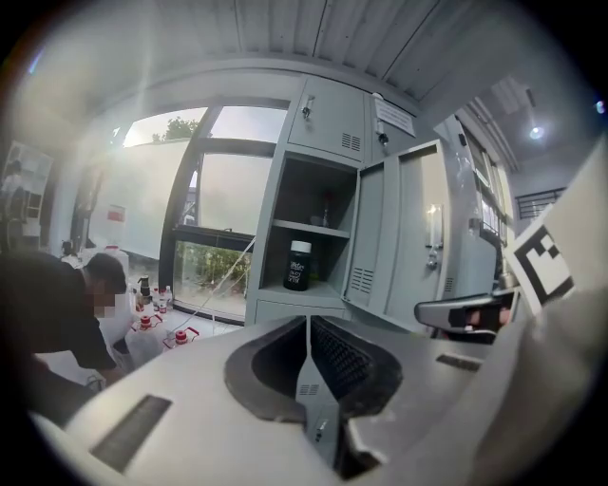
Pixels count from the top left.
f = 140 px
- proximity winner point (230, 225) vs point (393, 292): point (393, 292)
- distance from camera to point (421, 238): 25.7 cm
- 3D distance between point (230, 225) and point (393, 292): 118.4 cm
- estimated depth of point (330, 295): 43.1 cm
